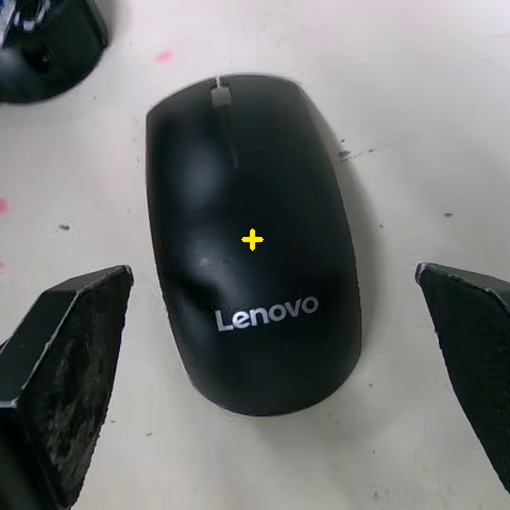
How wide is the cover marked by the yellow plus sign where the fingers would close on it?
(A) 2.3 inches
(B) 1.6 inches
A
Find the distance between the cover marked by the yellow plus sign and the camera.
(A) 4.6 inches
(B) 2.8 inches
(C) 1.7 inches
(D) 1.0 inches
A
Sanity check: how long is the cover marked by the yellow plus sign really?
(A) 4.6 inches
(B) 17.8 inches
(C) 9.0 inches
A
